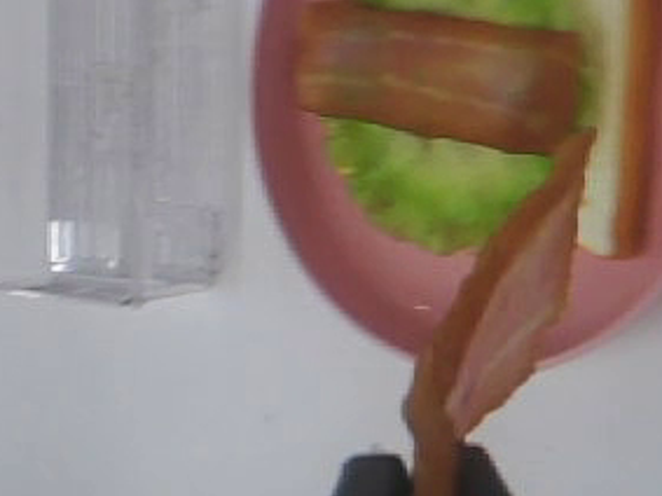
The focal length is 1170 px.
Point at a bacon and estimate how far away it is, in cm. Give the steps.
Location: (424, 73)
Edges: (429, 137), (446, 16)
Size in the image = √((446 - 429)² + (137 - 16)²) = 122 px
Physical size ≈ 4.3 cm
Depth = focal length · physical size / size in the image = 1170 · 4.3 / 122 = 41.2 cm
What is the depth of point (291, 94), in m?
0.47
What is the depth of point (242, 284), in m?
0.52
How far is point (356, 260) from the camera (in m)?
0.46
